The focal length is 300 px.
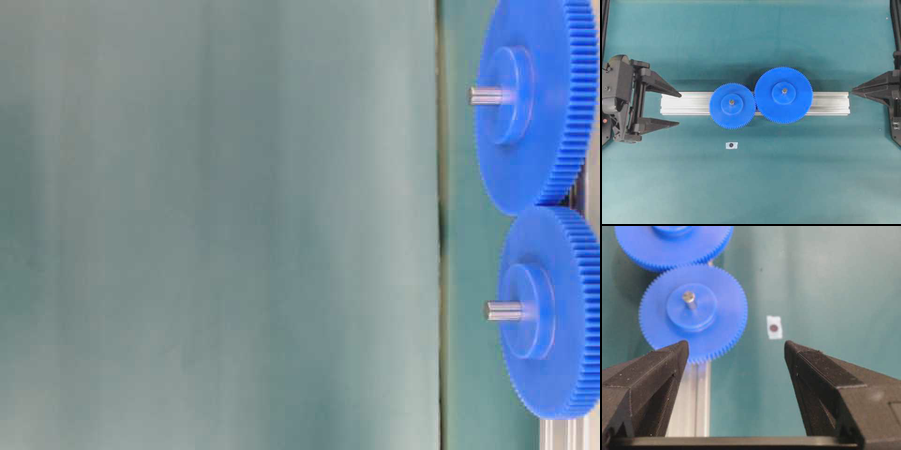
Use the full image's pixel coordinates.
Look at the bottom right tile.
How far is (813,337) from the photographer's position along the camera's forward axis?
37.9cm

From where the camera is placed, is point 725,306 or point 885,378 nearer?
point 885,378

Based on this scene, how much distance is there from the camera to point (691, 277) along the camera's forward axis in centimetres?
35.0

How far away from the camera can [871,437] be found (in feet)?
0.282

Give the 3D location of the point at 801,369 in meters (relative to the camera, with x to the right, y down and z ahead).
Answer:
(0.025, 0.015, 0.136)

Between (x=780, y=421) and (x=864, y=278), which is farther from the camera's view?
(x=864, y=278)

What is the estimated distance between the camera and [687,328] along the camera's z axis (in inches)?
12.56

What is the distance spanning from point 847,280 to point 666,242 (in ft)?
0.812

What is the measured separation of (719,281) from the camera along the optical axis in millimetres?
348

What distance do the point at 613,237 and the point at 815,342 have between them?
0.334 m

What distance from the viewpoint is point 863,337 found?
378 mm

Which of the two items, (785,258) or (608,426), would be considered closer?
(608,426)

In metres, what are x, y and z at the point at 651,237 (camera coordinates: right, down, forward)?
(-0.119, -0.125, 0.376)

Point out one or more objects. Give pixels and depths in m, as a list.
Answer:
- larger gear (672, 245): 0.371 m
- white tag (774, 327): 0.385 m
- small gear (692, 312): 0.324 m

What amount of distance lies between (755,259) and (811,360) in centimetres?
32.3

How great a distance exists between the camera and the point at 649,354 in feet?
0.433

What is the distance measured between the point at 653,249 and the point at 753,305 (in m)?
0.145

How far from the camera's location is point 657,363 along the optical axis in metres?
0.120
